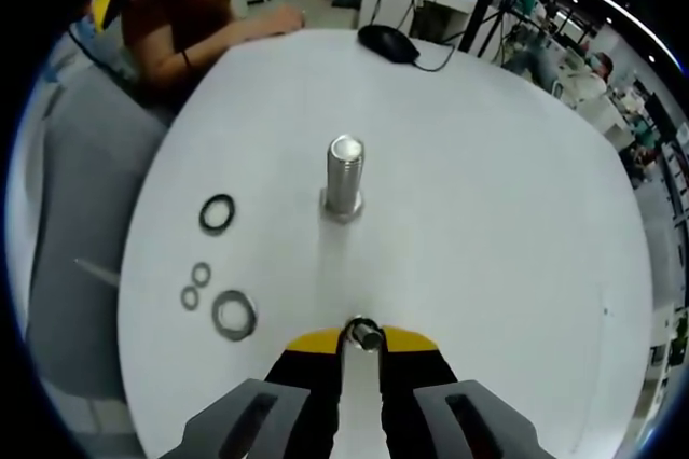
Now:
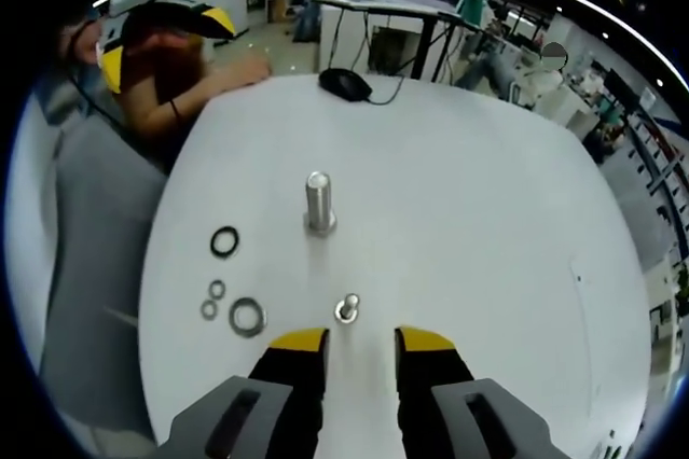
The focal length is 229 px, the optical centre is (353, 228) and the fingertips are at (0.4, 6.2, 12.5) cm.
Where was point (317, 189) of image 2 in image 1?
[344, 160]
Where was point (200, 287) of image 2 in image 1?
[182, 268]
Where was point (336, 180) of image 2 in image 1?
[369, 152]
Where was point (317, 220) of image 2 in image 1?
[338, 200]
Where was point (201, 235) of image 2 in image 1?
[191, 202]
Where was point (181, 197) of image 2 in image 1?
[179, 154]
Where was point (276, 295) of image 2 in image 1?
[273, 290]
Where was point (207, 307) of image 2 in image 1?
[188, 294]
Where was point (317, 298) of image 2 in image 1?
[327, 300]
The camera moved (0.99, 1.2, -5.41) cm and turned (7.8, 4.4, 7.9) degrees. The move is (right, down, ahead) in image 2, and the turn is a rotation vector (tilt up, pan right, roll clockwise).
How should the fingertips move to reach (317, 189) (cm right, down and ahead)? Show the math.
In image 1: (344, 160)
Lens distortion: small
With the camera's turn undone = (344, 160) rotated by (-7.8, -4.4, -7.9) degrees = (320, 195)
Disparity in y = 195 - 189 = 6 px, too small to triangulate
Depth ≈ 16.4 cm
Right of the camera ≈ -2.7 cm
Down from the camera ≈ -2.9 cm
From the fingertips = (right, down, depth) - fingertips = (-2.7, -2.9, 16.4) - (0.4, 6.2, 12.5) = (-3.1, -9.1, 3.9) cm
Is that point where the fingertips would close? no
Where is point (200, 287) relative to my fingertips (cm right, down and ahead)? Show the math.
In image 1: (182, 268)
Lens distortion: noticeable, but triangulation still works here
With the camera's turn undone = (182, 268) rotated by (-7.8, -4.4, -7.9) degrees = (155, 332)
Disparity in x = 155 - 200 = -45 px
Pixels from centre = 155 - 353 = -198 px
Depth = (focal length × move right - pixels from centre × move ahead) / disparity = (229 × 0.99 - (-198) × (-5.41)) / (-45) = (226.71 - 1071.18) / (-45) = -844.47 / (-45) = 18.8 cm
Right of the camera ≈ -15.6 cm
Down from the camera ≈ 5.9 cm
From the fingertips = (right, down, depth) - fingertips = (-15.6, 5.9, 18.8) - (0.4, 6.2, 12.5) = (-16.0, -0.3, 6.3) cm
Is that point where the fingertips would close? no
